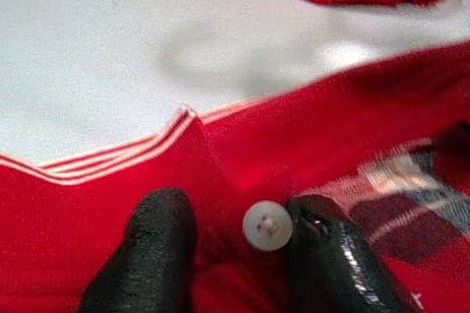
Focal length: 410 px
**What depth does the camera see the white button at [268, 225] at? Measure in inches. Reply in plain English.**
The range from the camera to the white button at [268, 225] is 3 in.

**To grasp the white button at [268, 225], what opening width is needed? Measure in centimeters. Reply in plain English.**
To fit around the white button at [268, 225], the fingers should spread 1 cm.

